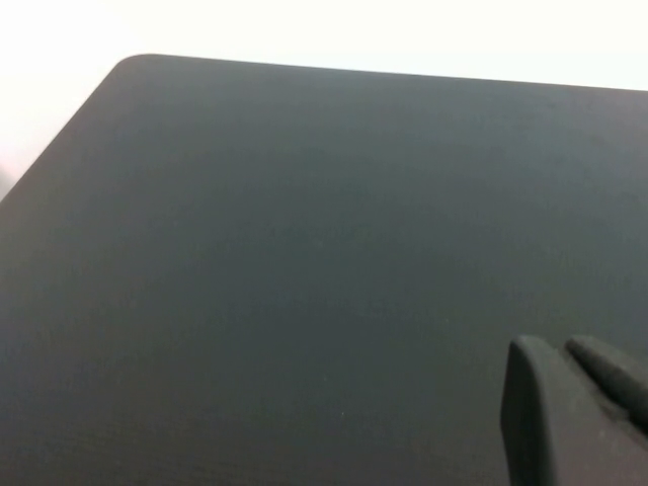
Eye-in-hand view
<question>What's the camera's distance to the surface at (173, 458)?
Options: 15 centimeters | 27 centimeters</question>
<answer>27 centimeters</answer>
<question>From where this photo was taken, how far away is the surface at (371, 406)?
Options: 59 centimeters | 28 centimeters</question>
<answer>28 centimeters</answer>
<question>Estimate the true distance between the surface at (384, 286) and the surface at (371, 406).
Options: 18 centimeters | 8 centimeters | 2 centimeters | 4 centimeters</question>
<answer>8 centimeters</answer>
